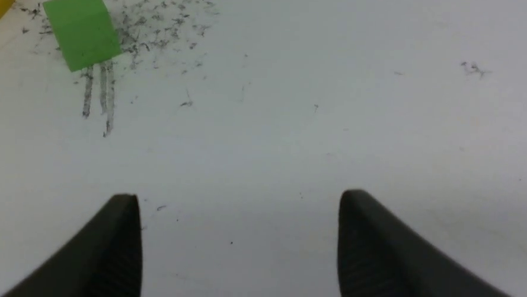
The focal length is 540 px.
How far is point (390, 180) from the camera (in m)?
0.26
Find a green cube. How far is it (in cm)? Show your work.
Pixel: (76, 10)
Opposite edges: (56, 38), (109, 18)
Size in the image = √((109 - 56)² + (38 - 18)²) = 57 px
Actual size ≈ 3.4 cm
Depth = focal length · actual size / size in the image = 540 · 3.4 / 57 = 32.2 cm
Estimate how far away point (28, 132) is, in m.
0.31
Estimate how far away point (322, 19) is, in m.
0.35
